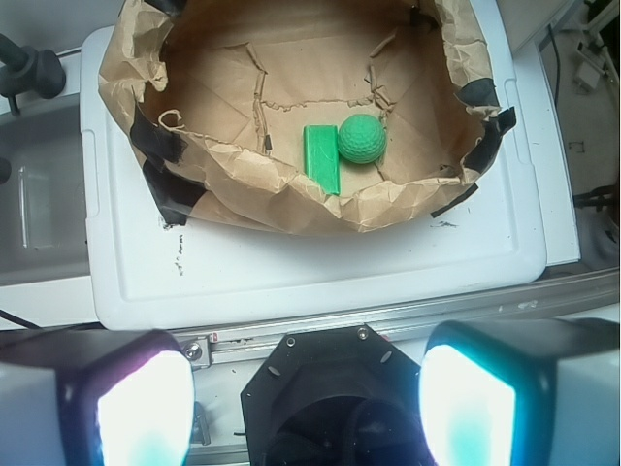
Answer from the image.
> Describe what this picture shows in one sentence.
A gripper's camera looks down at an open brown paper bag holding a green block and a textured green ball, with the bag resting on a white plastic surface.
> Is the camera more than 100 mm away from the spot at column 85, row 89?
Yes.
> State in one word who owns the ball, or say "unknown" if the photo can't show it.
Unknown
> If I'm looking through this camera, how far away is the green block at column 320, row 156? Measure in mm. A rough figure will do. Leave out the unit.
282
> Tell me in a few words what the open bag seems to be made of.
Brown paper
